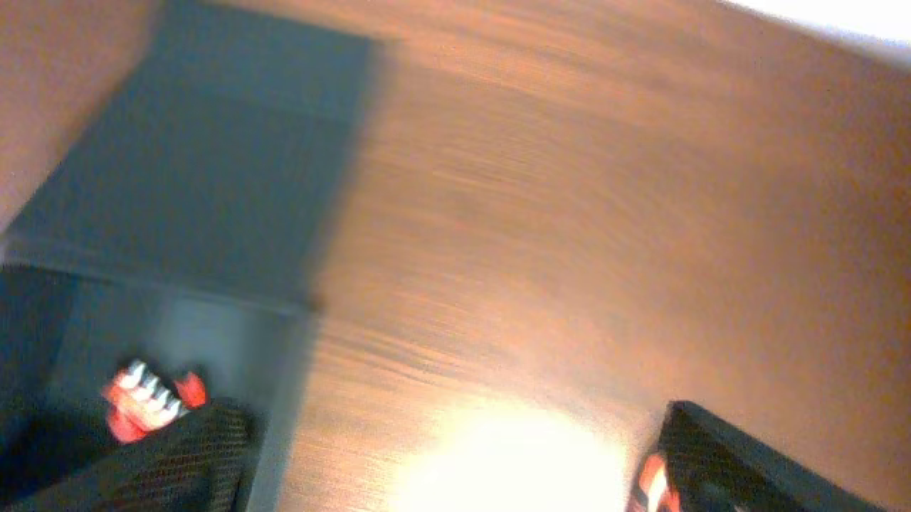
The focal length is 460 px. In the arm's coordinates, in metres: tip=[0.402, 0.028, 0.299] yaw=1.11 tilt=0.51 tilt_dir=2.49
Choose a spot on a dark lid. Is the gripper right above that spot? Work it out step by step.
Dark lid: pixel (181, 201)
Where the gripper would land: (414, 320)
Error right in the image ≈ -0.174 m
Error up in the image ≈ 0.090 m
Image right, in the arm's axes = (cos(yaw), sin(yaw)) = (cos(1.11), sin(1.11)) = (0.445, 0.896)
Image up, in the arm's axes = (-sin(yaw), cos(yaw)) = (-0.896, 0.445)
Move = error right · image right + error up · image up = -0.174 · (0.445, 0.896) + 0.090 · (-0.896, 0.445) = (-0.158, -0.116) m
Target = tip + move = (0.402, 0.028) + (-0.158, -0.116) = (0.244, -0.088) m
Distance to move = √((-0.158)² + (-0.116)²) = 0.196 m
Lined up (within 0.02 m)? 0.196 ≥ 0.02, so no
